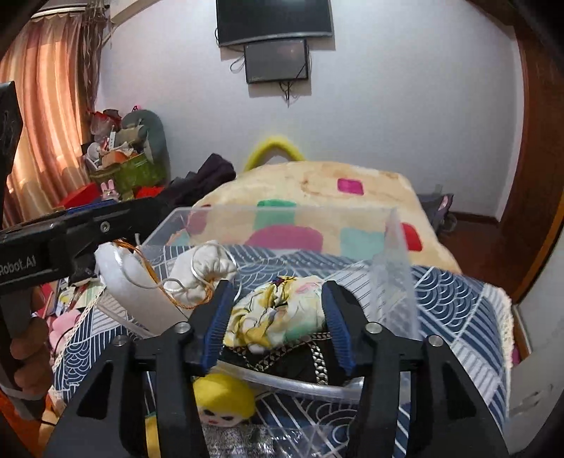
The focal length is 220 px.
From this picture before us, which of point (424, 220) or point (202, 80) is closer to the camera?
point (424, 220)

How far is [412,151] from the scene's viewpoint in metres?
1.252

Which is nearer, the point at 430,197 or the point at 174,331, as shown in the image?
the point at 174,331

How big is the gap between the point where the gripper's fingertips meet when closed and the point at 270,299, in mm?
36

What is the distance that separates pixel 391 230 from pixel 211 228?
200mm

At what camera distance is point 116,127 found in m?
1.305

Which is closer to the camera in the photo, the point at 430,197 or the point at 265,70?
the point at 265,70

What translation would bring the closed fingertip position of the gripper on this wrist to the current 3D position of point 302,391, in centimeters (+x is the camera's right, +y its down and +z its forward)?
(1.2, 4.2, -4.2)

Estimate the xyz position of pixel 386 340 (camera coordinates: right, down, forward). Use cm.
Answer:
(4.1, 4.0, 6.7)

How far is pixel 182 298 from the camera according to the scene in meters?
0.172

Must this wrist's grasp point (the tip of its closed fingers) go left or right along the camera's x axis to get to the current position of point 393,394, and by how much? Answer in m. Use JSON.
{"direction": "right", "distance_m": 0.033}

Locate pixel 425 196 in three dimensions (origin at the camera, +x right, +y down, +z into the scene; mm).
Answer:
(1109, -283, 1322)

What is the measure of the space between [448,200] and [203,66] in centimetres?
194.7

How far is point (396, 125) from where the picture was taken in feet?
3.861

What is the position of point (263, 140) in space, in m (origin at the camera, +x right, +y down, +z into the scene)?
(-0.085, -0.656, 1.426)

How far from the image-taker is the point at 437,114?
3.385 ft

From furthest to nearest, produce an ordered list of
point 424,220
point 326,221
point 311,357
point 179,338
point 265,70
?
point 265,70
point 424,220
point 326,221
point 311,357
point 179,338

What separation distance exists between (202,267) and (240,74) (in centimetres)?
148.1

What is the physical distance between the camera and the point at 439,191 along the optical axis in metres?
1.363

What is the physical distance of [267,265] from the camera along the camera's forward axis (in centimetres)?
25.6

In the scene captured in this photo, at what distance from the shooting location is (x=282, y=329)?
4.85 inches

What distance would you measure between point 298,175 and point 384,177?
32.7 cm

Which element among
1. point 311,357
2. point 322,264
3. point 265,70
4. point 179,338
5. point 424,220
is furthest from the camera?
point 265,70

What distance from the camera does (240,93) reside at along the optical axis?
1.244m

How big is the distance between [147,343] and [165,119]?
1.841m

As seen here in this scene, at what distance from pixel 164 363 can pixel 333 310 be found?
76mm

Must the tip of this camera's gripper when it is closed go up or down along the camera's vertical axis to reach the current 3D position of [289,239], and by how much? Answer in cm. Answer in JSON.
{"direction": "up", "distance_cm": 3.1}
